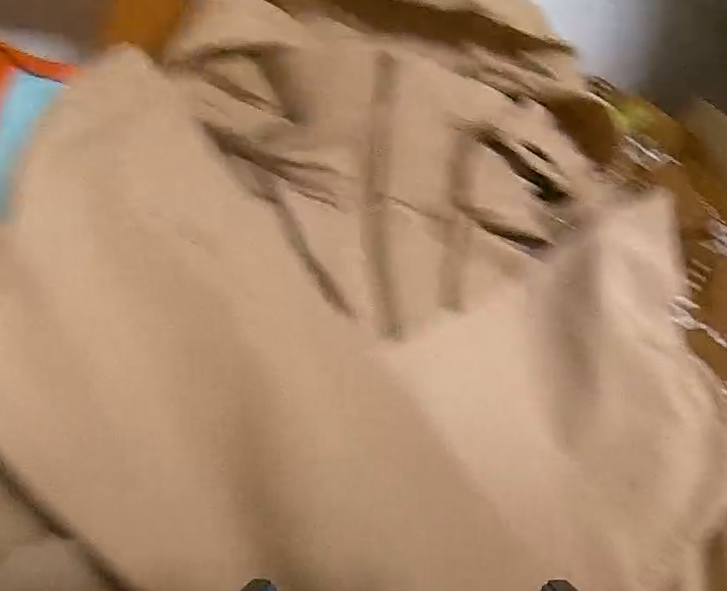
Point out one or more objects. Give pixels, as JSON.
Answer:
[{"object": "tan hoodie", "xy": [315, 371]}]

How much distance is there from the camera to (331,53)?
0.445m

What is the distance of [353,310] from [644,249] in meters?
0.237

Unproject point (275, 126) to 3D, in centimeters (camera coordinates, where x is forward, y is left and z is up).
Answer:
(42.4, 5.7, 11.2)

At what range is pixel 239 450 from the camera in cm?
25.2

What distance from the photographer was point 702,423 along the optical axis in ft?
1.380

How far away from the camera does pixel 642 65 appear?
72.9 cm

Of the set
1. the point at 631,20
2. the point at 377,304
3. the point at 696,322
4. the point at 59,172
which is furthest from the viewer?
the point at 631,20

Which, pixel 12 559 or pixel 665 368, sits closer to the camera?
pixel 12 559

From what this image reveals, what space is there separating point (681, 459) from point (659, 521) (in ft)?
0.170

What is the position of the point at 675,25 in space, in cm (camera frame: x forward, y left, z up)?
(69.8, -35.9, 34.6)

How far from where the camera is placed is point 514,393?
40.2cm

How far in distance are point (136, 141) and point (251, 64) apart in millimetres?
121

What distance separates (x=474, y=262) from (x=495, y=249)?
22 mm

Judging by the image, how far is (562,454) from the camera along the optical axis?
1.286ft

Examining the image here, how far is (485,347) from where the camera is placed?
0.413 m

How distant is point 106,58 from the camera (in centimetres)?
37.9
